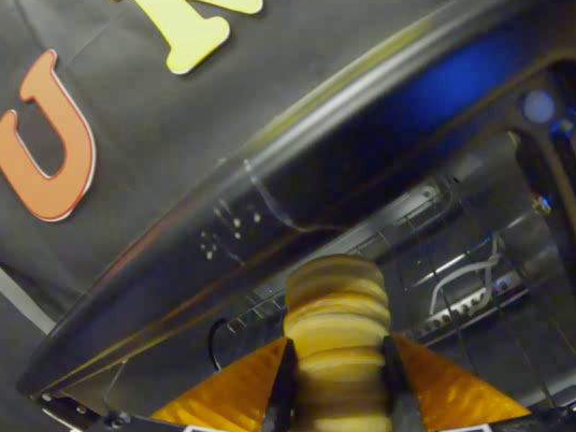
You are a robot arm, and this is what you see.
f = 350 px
Depth reading at the spot at (170, 174)? Round it.
48 cm.
How much distance lies between the spot at (340, 58) and the spot at (274, 52), point to point? Round it.
8 cm.
camera to the spot at (340, 58) distance pls
Round it.
38 cm.
Work out how far the spot at (123, 56) is from the camera's viewpoint. Round it.
45 cm.
